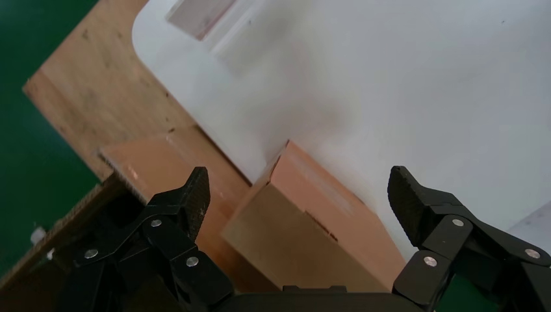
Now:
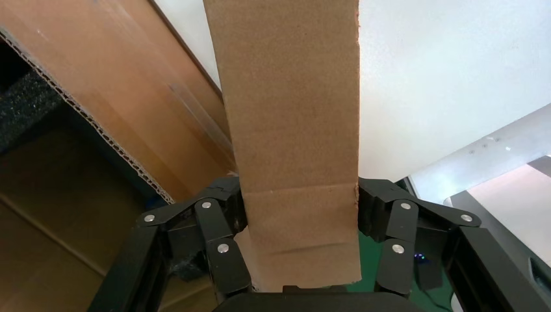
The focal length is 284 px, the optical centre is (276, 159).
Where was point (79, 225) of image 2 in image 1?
out of view
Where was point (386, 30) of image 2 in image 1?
[391, 146]
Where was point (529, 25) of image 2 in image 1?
[511, 124]
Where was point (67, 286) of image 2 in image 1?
out of view
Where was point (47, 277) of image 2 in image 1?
out of view
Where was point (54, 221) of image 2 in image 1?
out of view
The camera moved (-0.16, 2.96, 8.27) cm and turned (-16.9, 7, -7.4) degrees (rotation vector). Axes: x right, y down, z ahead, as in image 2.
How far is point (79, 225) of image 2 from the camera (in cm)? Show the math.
Match in image 1: out of view, so can't triangulate
Estimated depth: about 41.0 cm
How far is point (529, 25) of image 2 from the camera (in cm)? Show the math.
Match in image 1: (511, 124)
Lens distortion: small
With the camera's turn undone = (511, 124) rotated by (16.9, -7, 7.4) degrees = (478, 70)
Disparity in x = 478 - 529 = -51 px
Pixels from centre = 478 - 276 = 202 px
Depth = (focal length * move right - pixels from centre * move ahead) / disparity = (284 * (-0.16) - 202 * 8.27) / (-51) = (-45.44 - 1670.54) / (-51) = -1715.98 / (-51) = 33.6 cm
